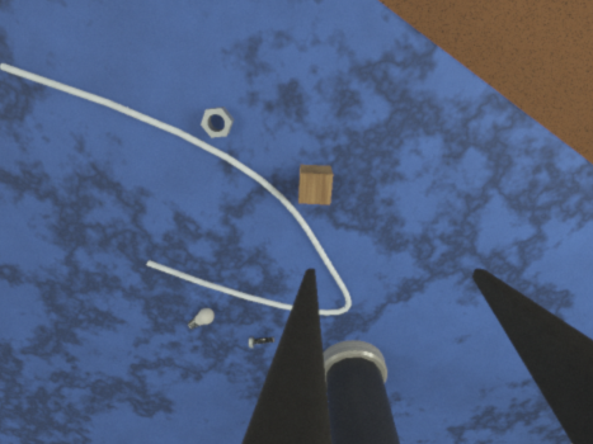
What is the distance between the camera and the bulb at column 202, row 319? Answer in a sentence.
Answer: From the lens, the bulb at column 202, row 319 is about 41.1 cm away.
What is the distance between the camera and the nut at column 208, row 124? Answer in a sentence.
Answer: From the lens, the nut at column 208, row 124 is about 31.9 cm away.
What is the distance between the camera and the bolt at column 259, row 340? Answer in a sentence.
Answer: From the lens, the bolt at column 259, row 340 is about 43.6 cm away.
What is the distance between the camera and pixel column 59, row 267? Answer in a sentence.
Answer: From the lens, pixel column 59, row 267 is about 40.3 cm away.
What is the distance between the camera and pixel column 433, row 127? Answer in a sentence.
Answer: From the lens, pixel column 433, row 127 is about 32.7 cm away.
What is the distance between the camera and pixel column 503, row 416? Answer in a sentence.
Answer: From the lens, pixel column 503, row 416 is about 50.6 cm away.
